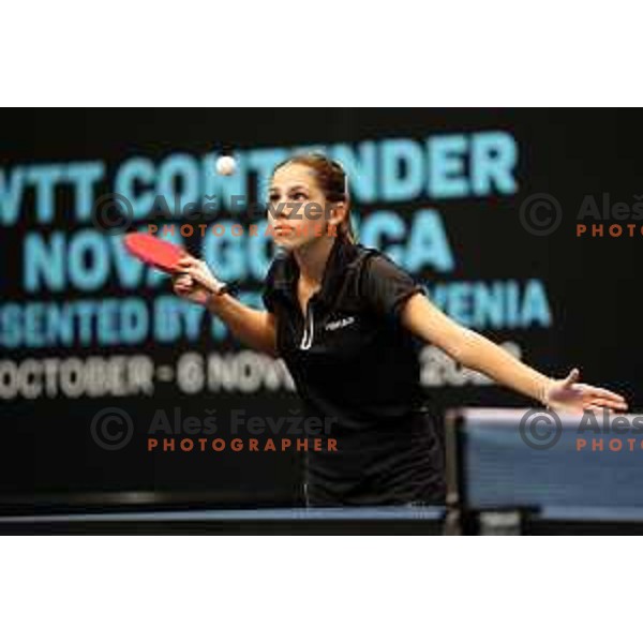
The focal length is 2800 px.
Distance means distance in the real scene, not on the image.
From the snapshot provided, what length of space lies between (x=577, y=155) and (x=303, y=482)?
219cm

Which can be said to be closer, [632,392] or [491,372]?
[491,372]

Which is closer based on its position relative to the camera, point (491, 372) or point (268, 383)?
point (491, 372)

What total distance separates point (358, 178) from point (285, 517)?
732 cm

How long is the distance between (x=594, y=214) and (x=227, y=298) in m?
6.15

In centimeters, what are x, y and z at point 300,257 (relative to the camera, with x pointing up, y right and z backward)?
(17, -6, -740)

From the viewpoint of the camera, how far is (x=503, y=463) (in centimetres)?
720

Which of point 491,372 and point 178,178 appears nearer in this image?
point 491,372

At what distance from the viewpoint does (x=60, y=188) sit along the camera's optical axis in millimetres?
14844

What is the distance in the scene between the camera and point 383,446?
7.24 metres

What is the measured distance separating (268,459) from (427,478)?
725 cm

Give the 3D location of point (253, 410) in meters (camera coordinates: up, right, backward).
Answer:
(-0.46, -0.35, -14.30)

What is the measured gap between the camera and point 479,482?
6.59 meters

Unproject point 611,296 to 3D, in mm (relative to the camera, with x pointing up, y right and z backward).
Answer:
(121, 1392, -13437)

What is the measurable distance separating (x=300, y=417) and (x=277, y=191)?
23.3ft

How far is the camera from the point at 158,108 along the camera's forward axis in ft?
46.8

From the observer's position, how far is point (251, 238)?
14.3 metres

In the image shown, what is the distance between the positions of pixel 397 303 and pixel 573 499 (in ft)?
2.90

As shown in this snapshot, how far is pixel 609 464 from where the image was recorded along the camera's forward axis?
7.76 metres

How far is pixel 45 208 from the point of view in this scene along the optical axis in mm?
14820

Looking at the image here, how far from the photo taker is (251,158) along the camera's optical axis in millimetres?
14367
